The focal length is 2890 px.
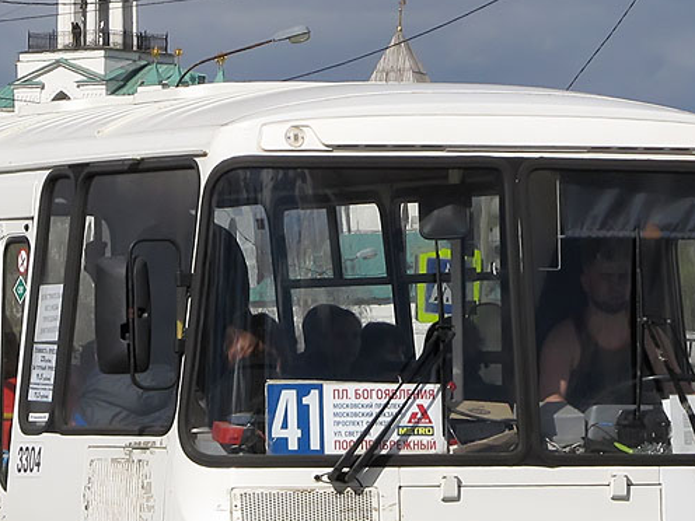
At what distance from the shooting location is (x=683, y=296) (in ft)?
32.9

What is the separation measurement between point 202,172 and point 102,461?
108cm

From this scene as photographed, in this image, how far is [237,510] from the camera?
9.39m

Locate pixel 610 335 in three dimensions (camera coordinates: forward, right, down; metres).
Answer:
(9.87, 0.90, 0.26)

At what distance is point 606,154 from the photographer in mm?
10004

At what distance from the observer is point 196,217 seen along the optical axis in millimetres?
9778

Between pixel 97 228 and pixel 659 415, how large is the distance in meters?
2.15

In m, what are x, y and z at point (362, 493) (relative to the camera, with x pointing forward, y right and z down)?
(9.43, 0.05, 0.76)

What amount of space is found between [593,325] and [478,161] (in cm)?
68

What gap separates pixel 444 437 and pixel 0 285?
2242mm

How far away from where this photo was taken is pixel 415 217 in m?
9.87

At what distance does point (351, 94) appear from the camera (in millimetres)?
10247

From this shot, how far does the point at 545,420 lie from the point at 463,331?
41 cm

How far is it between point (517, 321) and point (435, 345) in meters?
0.29

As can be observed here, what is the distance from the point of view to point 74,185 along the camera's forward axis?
10587mm

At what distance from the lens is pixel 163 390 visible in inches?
383

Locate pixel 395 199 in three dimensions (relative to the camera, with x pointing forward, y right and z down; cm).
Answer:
(987, 16, -21)

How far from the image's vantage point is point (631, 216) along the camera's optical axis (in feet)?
32.9
